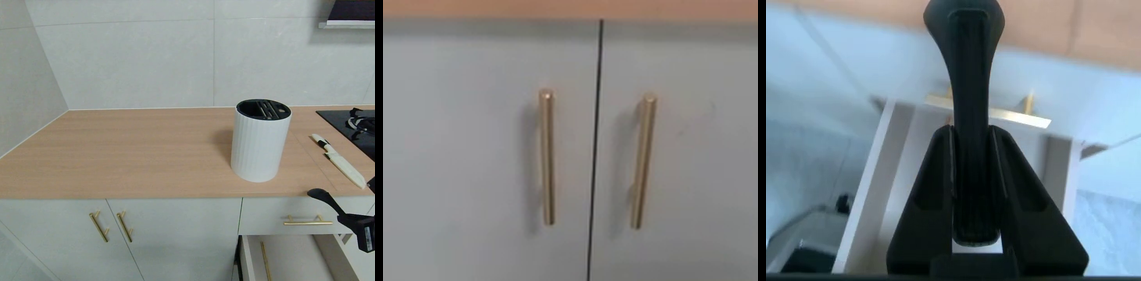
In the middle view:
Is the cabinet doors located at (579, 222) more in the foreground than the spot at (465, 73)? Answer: No
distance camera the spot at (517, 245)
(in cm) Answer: 60.9 cm
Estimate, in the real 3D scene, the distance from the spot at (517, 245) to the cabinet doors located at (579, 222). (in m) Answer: 0.075 m
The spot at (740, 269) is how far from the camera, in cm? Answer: 62.8 cm
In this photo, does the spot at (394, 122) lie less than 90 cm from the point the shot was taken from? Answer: Yes
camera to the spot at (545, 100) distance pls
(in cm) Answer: 46.5 cm
